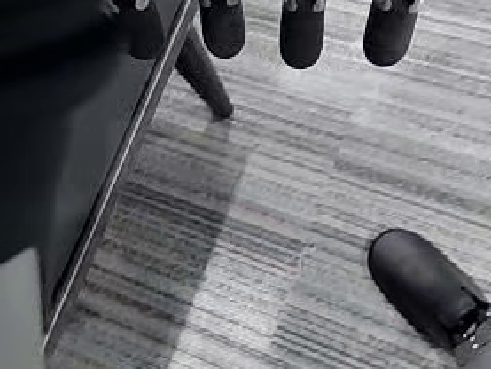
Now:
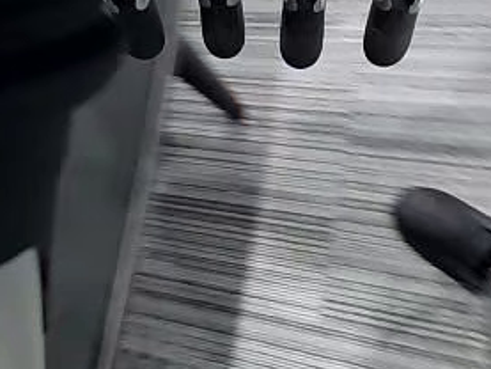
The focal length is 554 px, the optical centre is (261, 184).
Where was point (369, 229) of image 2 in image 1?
[337, 261]
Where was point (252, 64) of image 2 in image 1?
[248, 63]
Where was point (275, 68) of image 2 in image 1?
[271, 69]
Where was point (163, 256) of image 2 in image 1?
[115, 249]
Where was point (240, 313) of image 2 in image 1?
[185, 324]
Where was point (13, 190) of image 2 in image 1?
on the gripper
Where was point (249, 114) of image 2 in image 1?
[235, 115]
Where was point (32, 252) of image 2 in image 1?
on the gripper
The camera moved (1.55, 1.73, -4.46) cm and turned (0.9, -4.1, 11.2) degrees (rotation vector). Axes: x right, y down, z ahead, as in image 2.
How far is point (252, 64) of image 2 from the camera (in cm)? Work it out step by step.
Same point in image 1: (248, 63)
Lens distortion: small
Corrected for the turn = (248, 63) rotated by (-0.9, 4.1, -11.2) degrees = (265, 73)
Disparity in x = 265 − 252 = 13 px
Pixels from centre = 265 − 261 = 4 px
Depth = (focal length × move right − pixels from centre × move ahead) / disparity = (554 × 1.55 − 4 × (-4.46)) / 13 = (858.7 − (-17.84)) / 13 = 876.54 / 13 = 67.4 cm
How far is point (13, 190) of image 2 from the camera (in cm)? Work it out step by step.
Same point in image 1: it moves with the camera, so can't triangulate
Estimated depth ≈ 6.9 cm
